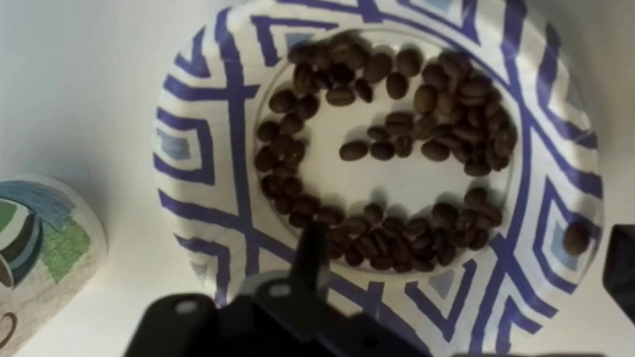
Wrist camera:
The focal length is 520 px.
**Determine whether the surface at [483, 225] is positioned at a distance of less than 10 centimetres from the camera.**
no

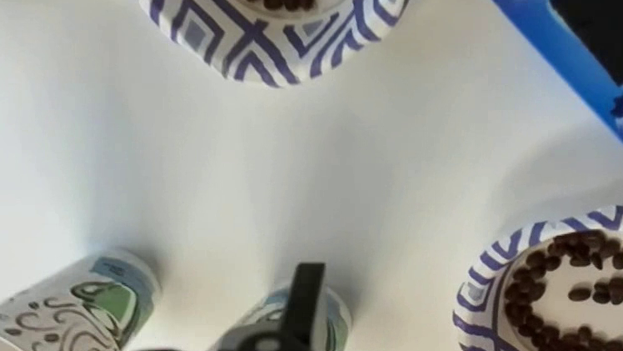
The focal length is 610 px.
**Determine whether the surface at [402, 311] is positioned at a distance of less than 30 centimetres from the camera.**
no

